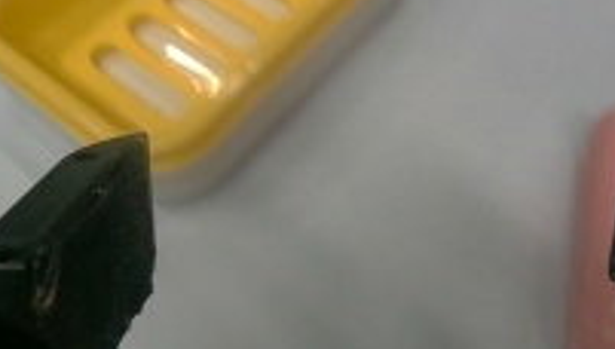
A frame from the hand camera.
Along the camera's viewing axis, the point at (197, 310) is 19.7 centimetres out.
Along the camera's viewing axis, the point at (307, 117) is 22.5 centimetres out.
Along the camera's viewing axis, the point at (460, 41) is 23.7 centimetres out.
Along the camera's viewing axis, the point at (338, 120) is 22.3 centimetres out.
